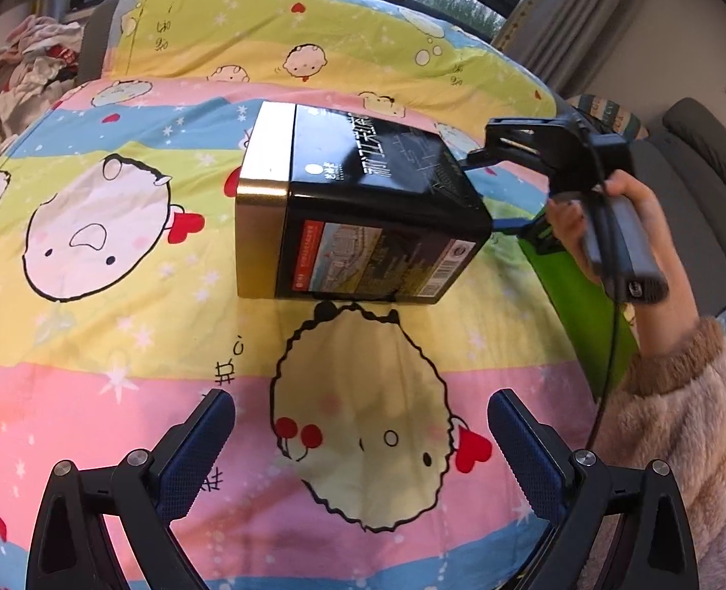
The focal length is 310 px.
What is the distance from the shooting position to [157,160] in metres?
0.240

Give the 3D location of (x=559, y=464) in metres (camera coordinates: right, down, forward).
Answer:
(0.052, 0.044, 0.061)

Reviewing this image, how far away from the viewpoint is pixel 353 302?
8.78 inches

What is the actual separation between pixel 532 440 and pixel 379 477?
0.366 ft

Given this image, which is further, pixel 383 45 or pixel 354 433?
pixel 383 45

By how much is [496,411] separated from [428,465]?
0.094m

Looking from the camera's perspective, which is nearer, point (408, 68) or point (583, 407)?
point (583, 407)

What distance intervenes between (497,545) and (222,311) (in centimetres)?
24.7

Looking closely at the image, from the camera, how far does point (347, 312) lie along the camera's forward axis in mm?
218

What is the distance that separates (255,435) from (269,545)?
6.3 cm

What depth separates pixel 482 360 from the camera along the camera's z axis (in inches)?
9.27

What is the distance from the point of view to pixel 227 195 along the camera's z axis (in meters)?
0.247

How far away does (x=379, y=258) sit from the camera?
7.07 inches

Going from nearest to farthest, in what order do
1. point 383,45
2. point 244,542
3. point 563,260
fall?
point 244,542 → point 563,260 → point 383,45

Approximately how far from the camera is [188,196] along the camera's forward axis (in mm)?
232

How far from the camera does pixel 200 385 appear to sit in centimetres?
15.8

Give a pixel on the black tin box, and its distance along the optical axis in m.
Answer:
(366,209), 0.151 m

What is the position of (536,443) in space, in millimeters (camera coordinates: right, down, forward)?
(51, 43, 73)
